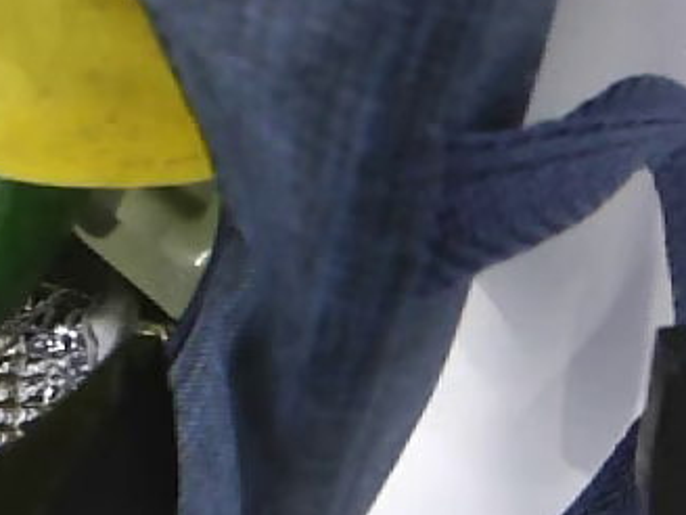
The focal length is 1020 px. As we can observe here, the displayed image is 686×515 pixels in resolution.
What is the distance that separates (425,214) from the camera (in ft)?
0.29

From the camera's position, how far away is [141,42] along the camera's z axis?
136 mm

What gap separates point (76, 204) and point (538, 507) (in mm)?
124

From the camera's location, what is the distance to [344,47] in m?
0.08

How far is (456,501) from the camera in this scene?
0.828 ft

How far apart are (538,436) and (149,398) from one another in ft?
0.47

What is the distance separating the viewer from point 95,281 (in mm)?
215

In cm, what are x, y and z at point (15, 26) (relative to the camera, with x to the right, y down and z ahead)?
(-4.1, -2.9, 13.2)

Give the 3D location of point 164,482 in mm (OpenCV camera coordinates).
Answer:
(-20, 25, 118)

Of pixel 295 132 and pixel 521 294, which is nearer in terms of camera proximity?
pixel 295 132

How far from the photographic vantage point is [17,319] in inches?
8.17

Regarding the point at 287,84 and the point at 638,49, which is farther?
the point at 638,49

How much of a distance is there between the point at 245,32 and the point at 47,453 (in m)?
0.04

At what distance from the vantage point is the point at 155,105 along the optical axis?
0.463 feet

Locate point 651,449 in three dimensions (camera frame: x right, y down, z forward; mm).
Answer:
(34, 21, 112)

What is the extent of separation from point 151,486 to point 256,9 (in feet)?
0.18

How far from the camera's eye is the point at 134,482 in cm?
10.7

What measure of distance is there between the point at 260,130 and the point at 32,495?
3.4 centimetres

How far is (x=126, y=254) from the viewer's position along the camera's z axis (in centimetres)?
19.9

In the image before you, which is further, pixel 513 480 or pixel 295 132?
pixel 513 480
